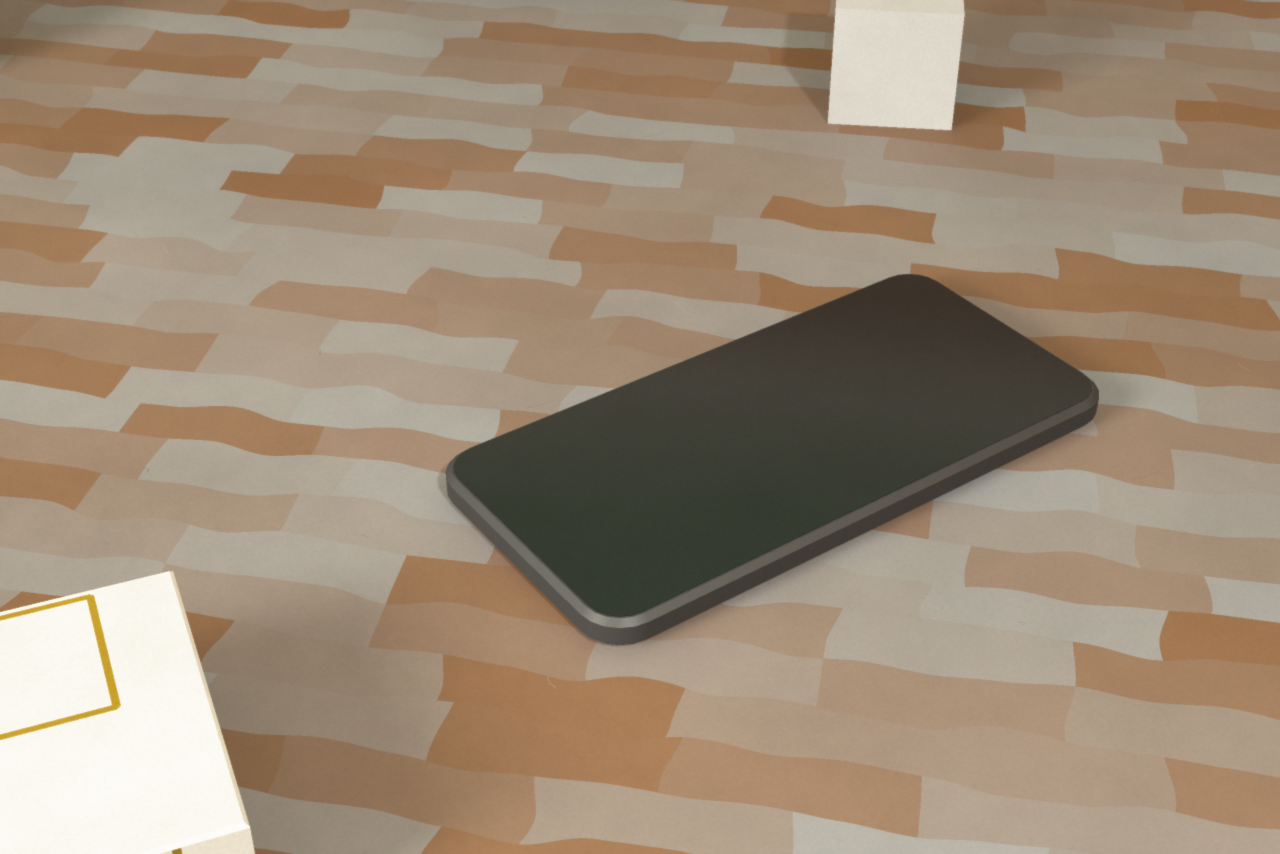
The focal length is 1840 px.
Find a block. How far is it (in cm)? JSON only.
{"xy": [895, 63], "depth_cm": 59.2}
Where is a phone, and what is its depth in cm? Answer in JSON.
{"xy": [763, 453], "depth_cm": 44.9}
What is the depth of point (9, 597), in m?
0.419
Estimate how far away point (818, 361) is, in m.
0.481
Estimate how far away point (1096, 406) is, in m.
0.472
